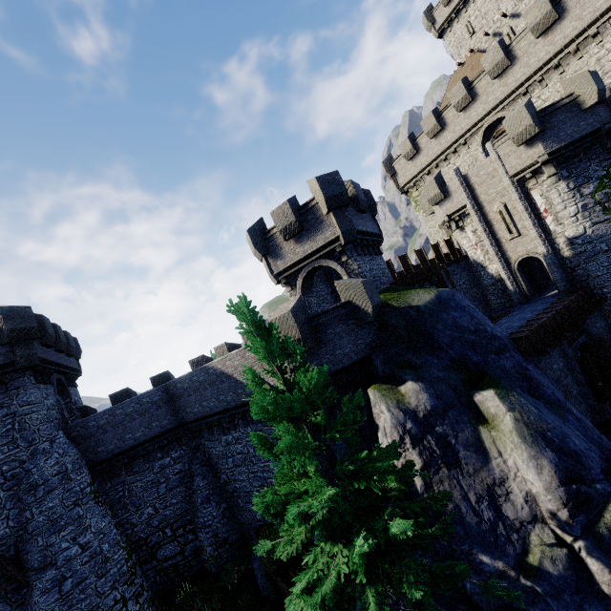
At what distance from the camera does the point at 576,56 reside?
19.1 metres

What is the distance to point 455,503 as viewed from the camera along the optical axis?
9.84m

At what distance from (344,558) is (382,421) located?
18.4 ft

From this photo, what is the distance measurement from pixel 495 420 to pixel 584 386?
9.22 meters

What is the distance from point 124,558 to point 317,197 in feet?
67.5

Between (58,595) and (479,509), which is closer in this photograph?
(479,509)

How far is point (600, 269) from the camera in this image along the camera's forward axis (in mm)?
18453

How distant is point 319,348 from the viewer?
13070mm

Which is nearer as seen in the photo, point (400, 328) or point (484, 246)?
point (400, 328)

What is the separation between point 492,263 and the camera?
23516 mm

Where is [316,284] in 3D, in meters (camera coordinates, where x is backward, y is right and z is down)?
(-20.08, 0.72, -1.35)

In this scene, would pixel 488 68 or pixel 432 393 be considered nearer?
pixel 432 393

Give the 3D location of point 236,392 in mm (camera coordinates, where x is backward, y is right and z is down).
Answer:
(-15477, -3506, 4425)

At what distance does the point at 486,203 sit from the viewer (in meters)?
22.5

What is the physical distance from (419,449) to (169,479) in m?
15.1

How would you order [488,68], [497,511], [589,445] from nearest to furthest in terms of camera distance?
[497,511] < [589,445] < [488,68]

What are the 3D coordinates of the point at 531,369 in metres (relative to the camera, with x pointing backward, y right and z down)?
(-13.47, 9.95, 2.84)

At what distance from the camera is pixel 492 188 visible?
21.8 m

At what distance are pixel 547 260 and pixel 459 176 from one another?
853cm

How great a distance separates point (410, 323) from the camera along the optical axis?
1374cm

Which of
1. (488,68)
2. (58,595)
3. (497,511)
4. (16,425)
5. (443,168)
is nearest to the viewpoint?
(497,511)

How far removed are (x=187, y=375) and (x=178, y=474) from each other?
626 centimetres

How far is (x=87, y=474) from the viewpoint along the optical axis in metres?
15.8
